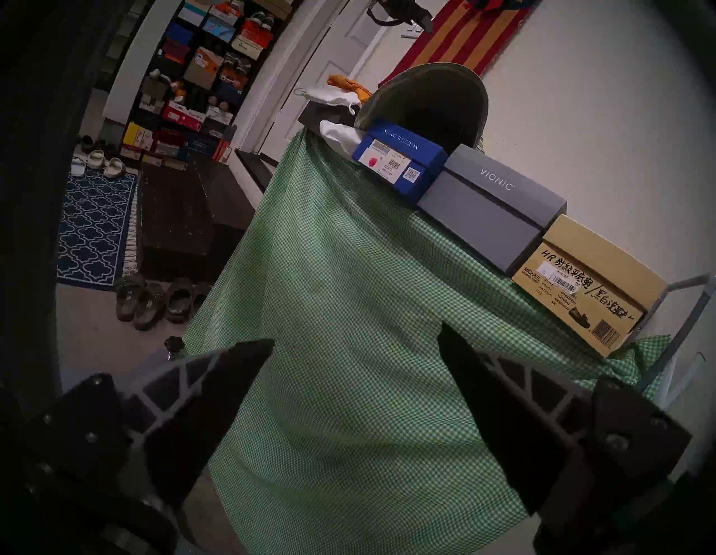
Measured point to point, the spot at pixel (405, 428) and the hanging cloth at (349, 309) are 22 centimetres apart.
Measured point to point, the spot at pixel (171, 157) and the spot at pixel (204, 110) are 43 centimetres apart.
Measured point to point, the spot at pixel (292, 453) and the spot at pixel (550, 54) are 118 centimetres apart.
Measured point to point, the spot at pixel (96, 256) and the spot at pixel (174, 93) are 131 centimetres apart.
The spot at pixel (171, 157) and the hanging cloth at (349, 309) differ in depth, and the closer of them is the hanging cloth at (349, 309).
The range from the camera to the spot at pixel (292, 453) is 53 centimetres.
